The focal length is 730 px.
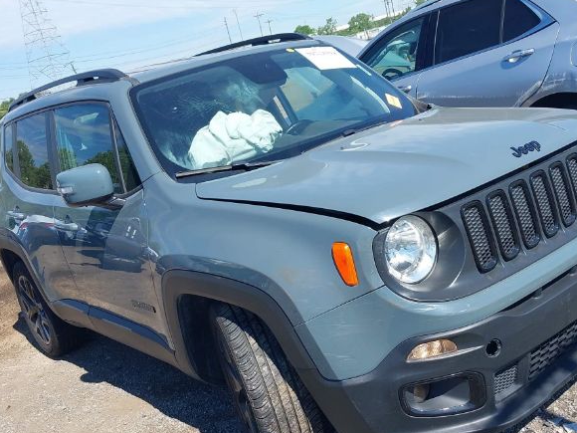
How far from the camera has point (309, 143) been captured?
3550mm

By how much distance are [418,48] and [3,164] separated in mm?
3657

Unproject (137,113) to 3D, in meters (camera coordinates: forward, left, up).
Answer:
(3.72, 0.76, 0.52)

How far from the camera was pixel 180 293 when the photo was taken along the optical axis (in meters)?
3.22

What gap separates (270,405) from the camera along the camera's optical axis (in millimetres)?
2920

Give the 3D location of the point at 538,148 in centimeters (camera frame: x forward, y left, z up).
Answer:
(298, -101, 27)

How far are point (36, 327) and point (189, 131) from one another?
291cm

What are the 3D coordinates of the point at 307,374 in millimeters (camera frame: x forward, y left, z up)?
(2743, -73, -597)

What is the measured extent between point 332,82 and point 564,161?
153cm

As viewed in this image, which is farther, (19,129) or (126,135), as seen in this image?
(19,129)

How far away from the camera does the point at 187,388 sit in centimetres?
445

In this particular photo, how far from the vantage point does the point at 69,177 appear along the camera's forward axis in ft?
11.7

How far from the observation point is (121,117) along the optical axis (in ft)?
12.3

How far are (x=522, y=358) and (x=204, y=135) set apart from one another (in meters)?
1.86

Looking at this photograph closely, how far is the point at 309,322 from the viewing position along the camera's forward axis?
2652 mm

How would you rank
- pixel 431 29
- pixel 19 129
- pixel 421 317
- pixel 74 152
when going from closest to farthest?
1. pixel 421 317
2. pixel 74 152
3. pixel 19 129
4. pixel 431 29

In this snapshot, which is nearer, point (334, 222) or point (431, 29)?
point (334, 222)

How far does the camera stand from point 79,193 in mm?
3575

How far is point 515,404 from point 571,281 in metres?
0.53

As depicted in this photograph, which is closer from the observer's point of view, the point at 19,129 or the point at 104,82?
the point at 104,82

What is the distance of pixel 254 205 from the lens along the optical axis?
292 cm

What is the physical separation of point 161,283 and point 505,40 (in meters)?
3.82

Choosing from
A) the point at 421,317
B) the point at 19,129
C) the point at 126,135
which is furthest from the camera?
the point at 19,129
